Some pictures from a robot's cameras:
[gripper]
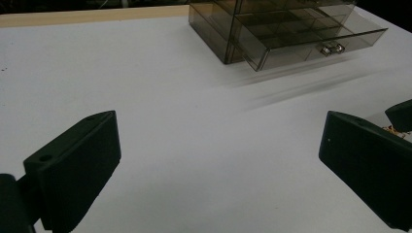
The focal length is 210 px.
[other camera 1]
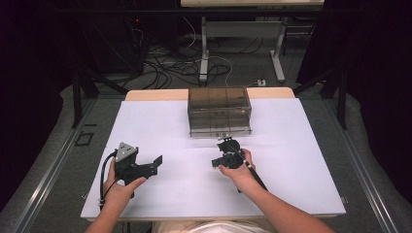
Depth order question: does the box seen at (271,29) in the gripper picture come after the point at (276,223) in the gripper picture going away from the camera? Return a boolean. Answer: true
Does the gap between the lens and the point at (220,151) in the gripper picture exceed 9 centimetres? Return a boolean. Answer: true
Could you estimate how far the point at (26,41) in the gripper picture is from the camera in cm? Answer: about 28.0 centimetres
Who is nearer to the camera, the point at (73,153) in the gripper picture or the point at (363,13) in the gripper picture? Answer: the point at (73,153) in the gripper picture
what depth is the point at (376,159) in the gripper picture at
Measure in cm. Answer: about 6.8 centimetres
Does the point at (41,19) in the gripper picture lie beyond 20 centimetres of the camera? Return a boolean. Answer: true
